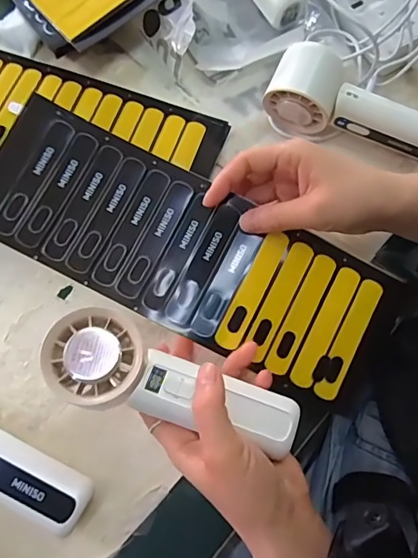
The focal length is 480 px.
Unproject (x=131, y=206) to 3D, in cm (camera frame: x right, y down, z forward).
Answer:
(-5.5, -5.3, 34.9)

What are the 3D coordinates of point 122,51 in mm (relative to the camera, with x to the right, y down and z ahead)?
(-80, -213, 449)

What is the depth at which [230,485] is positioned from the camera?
0.263m

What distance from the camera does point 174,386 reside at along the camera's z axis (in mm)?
288

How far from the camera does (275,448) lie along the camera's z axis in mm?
283

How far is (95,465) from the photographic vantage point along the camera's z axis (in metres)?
0.351

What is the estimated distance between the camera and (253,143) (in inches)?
16.37

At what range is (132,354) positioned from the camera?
0.946 feet

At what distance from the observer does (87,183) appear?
13.83 inches

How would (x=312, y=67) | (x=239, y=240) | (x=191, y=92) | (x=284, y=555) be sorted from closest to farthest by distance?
(x=284, y=555) → (x=239, y=240) → (x=312, y=67) → (x=191, y=92)

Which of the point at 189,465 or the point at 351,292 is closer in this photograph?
the point at 189,465

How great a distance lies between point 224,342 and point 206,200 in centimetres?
9.9

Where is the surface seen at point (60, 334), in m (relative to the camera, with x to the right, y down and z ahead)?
(-0.086, 0.032, 0.288)

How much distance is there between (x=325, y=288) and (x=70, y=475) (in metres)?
0.216

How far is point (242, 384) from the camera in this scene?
0.298m

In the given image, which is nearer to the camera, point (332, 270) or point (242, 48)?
point (332, 270)

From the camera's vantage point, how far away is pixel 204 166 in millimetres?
411

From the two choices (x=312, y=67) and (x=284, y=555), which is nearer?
(x=284, y=555)

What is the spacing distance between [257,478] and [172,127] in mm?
291

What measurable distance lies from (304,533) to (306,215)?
0.194 meters

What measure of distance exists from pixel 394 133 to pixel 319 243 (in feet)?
0.422

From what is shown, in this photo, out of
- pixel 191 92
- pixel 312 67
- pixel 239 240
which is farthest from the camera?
pixel 191 92

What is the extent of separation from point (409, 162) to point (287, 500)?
30.0 centimetres
